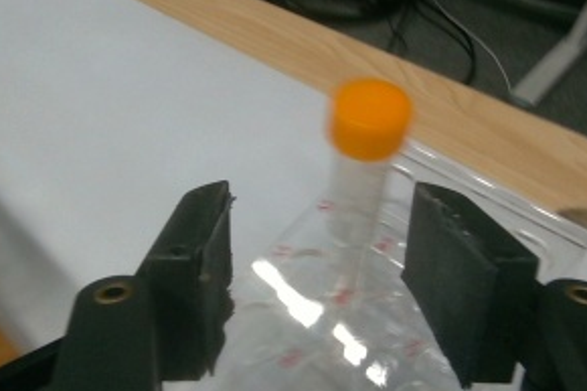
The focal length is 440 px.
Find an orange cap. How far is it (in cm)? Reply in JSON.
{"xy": [371, 108], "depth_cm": 10.7}
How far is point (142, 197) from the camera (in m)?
0.251
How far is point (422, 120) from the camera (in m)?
0.314
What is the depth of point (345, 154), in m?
0.113
